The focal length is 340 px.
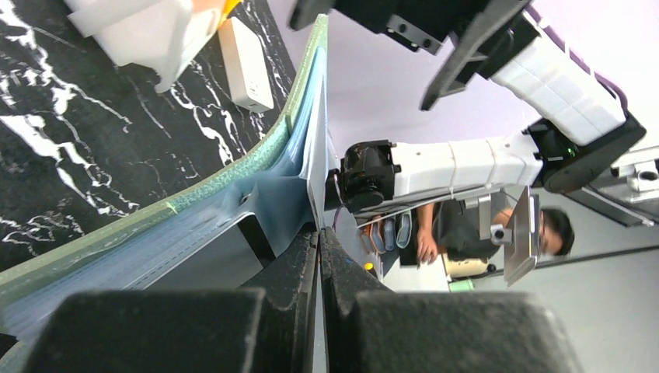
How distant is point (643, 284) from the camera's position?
2475 mm

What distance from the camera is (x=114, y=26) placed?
0.697 ft

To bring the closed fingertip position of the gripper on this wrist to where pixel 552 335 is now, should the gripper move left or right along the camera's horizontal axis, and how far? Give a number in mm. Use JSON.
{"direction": "right", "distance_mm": 24}

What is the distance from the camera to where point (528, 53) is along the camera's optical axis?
0.31 meters

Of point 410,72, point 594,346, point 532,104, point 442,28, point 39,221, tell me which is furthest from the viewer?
point 594,346

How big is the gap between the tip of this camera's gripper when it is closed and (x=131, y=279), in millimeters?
77

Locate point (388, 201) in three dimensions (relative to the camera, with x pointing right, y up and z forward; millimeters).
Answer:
(98, -18, 505)

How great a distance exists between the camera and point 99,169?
0.680ft

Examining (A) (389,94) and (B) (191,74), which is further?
(A) (389,94)

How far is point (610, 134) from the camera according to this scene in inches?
15.10

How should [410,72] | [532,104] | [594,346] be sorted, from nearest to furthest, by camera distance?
[532,104]
[410,72]
[594,346]

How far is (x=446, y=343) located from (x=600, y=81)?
458 millimetres

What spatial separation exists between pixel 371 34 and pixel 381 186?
1.108 ft

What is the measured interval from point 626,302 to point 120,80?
3349 mm

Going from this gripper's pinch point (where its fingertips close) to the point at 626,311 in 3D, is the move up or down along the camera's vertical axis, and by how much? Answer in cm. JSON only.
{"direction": "down", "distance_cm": 86.1}

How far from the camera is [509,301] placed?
33mm

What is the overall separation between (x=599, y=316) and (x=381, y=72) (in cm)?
281.8

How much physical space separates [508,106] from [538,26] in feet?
1.45

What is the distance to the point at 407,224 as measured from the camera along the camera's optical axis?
84.1 cm

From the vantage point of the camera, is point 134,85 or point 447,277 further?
point 447,277

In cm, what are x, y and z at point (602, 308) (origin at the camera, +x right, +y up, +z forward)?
(205.6, -87.7, 244.1)

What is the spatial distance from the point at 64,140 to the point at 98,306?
0.21m

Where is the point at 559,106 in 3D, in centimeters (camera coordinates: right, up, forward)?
(25.8, 9.0, 36.2)

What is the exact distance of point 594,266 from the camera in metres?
2.62

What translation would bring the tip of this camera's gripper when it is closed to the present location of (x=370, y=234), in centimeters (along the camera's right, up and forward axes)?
(12.2, -9.6, 71.3)

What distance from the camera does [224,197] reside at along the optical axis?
0.333 ft

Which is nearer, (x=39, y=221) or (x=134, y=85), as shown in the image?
(x=39, y=221)
